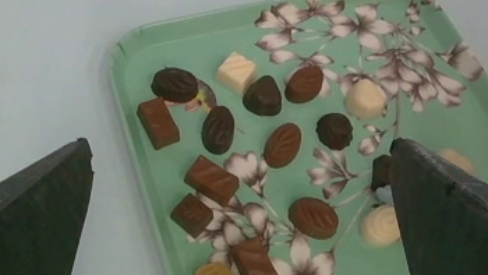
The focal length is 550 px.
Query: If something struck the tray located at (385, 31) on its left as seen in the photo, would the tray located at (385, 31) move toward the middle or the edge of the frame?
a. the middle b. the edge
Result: b.
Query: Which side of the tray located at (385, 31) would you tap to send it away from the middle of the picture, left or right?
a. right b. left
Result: b.
